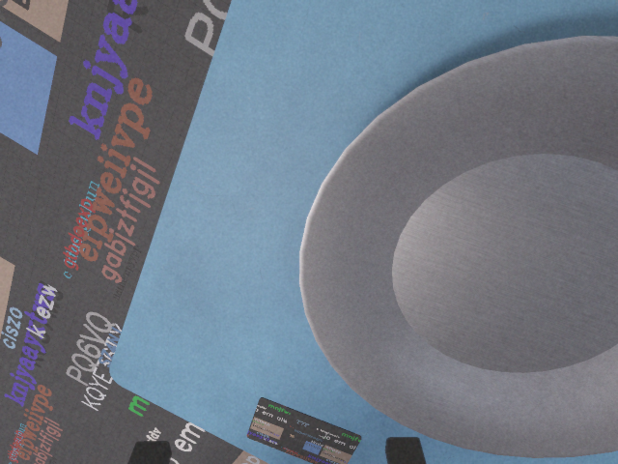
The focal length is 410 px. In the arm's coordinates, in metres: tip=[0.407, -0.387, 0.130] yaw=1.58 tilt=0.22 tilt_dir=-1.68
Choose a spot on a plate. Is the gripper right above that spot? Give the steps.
Plate: at (481, 254)
Spot straight below the gripper: (334, 259)
Offset right in the image ≈ 0.081 m
Offset up in the image ≈ 0.004 m
Image right, in the arm's axes = (cos(yaw), sin(yaw)) = (cos(1.58), sin(1.58)) = (-0.009, 1.000)
Image up, in the arm's axes = (-sin(yaw), cos(yaw)) = (-1.000, -0.009)
Move = offset right × image right + offset up × image up = 0.081 × (-0.009, 1.000) + 0.004 × (-1.000, -0.009) = (-0.005, 0.081) m
New position = tip + move = (0.407, -0.387) + (-0.005, 0.081) = (0.402, -0.306) m
Length of the move = √((-0.005)² + 0.081²) = 0.081 m
Lined up (within 0.02 m)? 0.081 ≥ 0.02, so no
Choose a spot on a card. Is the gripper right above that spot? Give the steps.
Card: at (301, 434)
Spot straight below the gripper: (334, 259)
Offset right in the image ≈ -0.027 m
Offset up in the image ≈ -0.177 m
Image right, in the arm's axes = (cos(yaw), sin(yaw)) = (cos(1.58), sin(1.58)) = (-0.009, 1.000)
Image up, in the arm's axes = (-sin(yaw), cos(yaw)) = (-1.000, -0.009)
Move = offset right × image right + offset up × image up = -0.027 × (-0.009, 1.000) + (-0.177) × (-1.000, -0.009) = (0.177, -0.025) m
New position = tip + move = (0.407, -0.387) + (0.177, -0.025) = (0.584, -0.412) m
Length of the move = √(0.177² + (-0.025)²) = 0.179 m
Lined up (within 0.02 m)? 0.179 ≥ 0.02, so no
